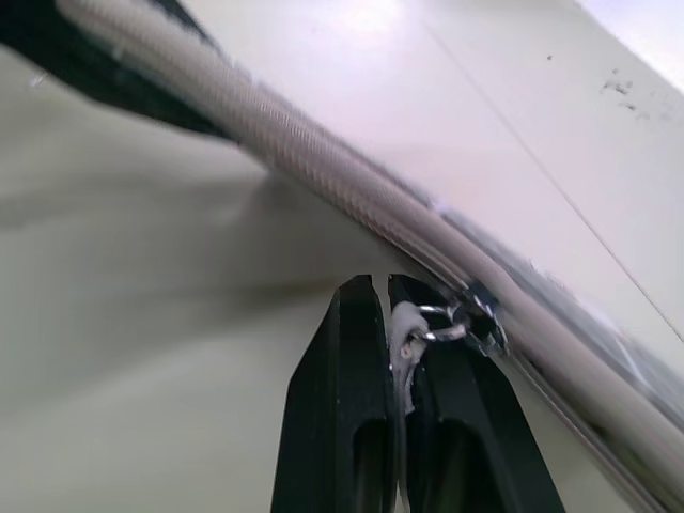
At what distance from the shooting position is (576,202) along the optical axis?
0.809 ft

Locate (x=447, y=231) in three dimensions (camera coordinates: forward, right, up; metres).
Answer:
(0.072, 0.019, 0.004)

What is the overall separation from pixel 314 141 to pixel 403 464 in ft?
0.173

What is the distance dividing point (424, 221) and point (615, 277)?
197 millimetres

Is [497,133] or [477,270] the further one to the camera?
[497,133]

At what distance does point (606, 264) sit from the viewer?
223 millimetres

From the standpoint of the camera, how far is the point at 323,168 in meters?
0.071

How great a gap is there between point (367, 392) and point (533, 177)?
23.2 cm

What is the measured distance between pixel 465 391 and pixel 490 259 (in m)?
0.022

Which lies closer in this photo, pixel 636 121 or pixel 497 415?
pixel 497 415

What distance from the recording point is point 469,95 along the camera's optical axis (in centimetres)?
28.6

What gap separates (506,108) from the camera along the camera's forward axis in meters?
0.291

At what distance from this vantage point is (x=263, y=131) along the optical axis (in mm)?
71

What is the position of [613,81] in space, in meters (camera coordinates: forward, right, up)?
(0.410, 0.273, 0.171)

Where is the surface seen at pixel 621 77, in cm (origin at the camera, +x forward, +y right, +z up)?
(42.8, 29.2, 18.2)

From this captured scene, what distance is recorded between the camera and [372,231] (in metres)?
0.076

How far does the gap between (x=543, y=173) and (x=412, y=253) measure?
0.719 ft

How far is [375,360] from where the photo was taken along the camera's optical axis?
63mm

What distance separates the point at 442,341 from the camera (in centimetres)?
6.7

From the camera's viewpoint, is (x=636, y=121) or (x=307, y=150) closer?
(x=307, y=150)
